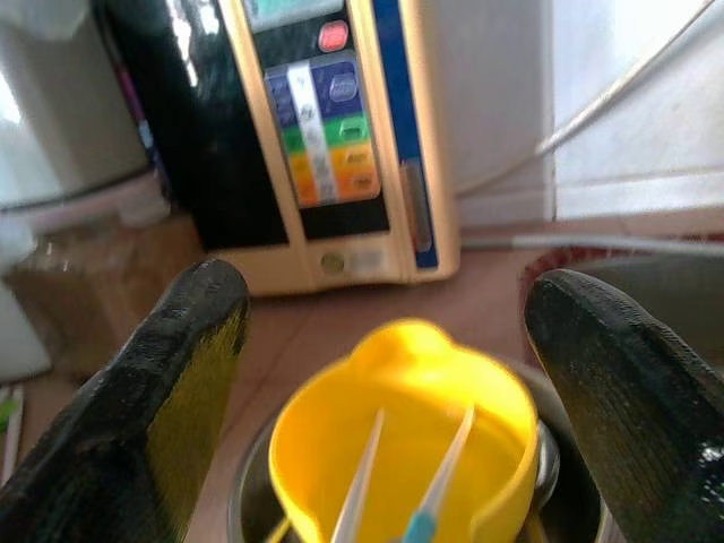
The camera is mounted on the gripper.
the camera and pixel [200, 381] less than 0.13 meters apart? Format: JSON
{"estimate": true}
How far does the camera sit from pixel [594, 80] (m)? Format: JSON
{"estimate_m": 0.423}
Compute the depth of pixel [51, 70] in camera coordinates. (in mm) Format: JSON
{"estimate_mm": 296}
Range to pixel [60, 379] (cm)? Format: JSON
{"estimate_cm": 37.8}
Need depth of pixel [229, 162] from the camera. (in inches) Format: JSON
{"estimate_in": 14.0}
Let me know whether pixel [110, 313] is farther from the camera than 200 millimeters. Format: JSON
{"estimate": true}
